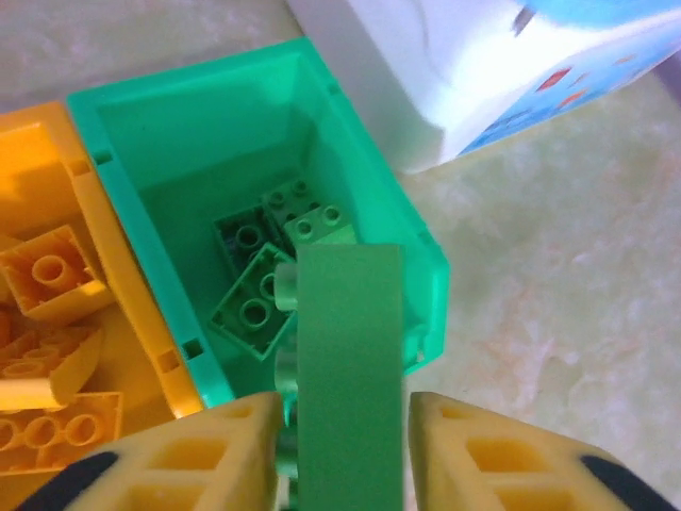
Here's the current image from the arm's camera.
- Right or left: which way to slide the gripper toward the green bin at x=193, y=80?
- left
- Determine the lateral and vertical displacement of the end effector required to align it with the green lego at x=350, y=352 in the gripper's own frame.
- right 0.1 centimetres / up 2.3 centimetres
- What is the depth gap between the gripper fingertips and the green bin at x=193, y=80, along the approach direction only?
- around 14.0 centimetres
- Along the gripper frame's vertical axis, how far is the green bin at x=193, y=80 from where the gripper points?
- up 4.9 centimetres
